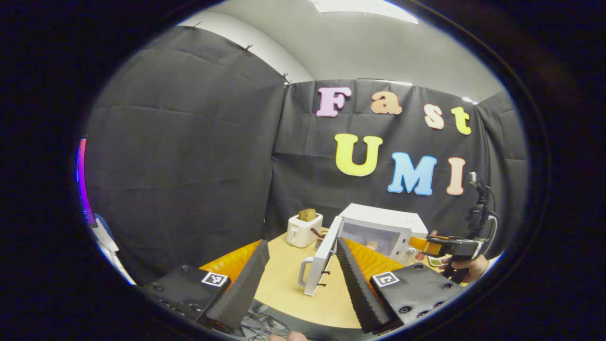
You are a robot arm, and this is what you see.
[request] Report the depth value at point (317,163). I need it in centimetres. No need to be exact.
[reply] 107
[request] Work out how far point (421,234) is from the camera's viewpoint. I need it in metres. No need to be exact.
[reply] 0.42
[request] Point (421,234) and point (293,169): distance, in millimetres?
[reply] 943
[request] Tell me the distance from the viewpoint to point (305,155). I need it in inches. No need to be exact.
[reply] 44
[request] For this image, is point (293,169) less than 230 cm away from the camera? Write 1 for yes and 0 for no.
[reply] 1
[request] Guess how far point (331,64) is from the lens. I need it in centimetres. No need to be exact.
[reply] 206
